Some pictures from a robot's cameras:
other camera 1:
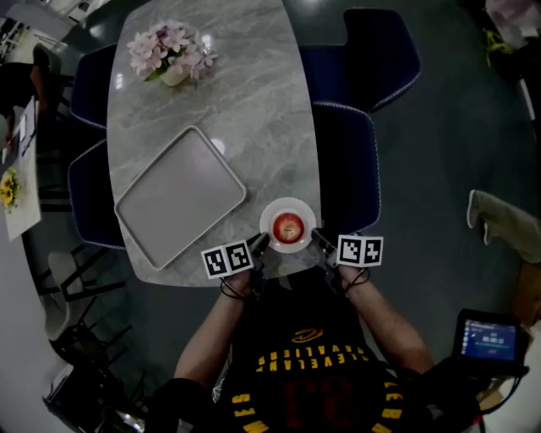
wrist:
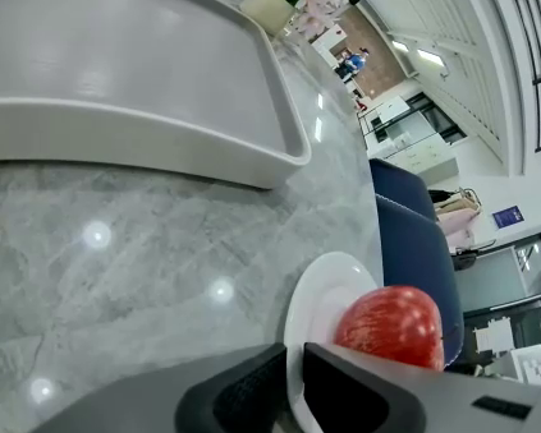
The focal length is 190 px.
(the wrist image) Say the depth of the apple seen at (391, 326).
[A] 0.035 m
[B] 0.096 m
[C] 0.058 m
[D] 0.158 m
[B] 0.096 m
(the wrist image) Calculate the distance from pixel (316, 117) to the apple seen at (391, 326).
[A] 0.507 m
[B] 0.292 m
[B] 0.292 m
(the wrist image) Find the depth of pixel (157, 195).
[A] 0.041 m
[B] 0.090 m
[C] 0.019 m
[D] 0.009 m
[B] 0.090 m
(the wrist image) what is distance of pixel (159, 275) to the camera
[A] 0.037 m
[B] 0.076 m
[B] 0.076 m
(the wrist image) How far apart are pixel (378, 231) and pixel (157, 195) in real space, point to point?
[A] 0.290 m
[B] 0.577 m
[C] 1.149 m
[A] 0.290 m
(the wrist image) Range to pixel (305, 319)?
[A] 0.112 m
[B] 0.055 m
[A] 0.112 m
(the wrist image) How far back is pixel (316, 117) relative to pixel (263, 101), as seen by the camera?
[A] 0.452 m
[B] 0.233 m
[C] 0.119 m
[C] 0.119 m
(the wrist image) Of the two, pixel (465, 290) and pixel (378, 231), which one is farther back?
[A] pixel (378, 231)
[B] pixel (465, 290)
[B] pixel (465, 290)
